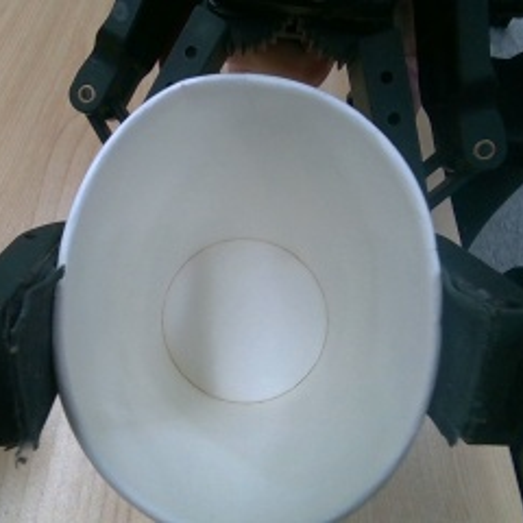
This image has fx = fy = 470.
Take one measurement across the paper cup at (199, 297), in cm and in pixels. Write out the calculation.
True span ≈ 6.5 cm
Edge pixels: (59, 297), (439, 297)
Apparent span = 439 - 59 = 380 px
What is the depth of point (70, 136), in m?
0.29
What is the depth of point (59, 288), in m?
0.08
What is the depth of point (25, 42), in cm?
34.1
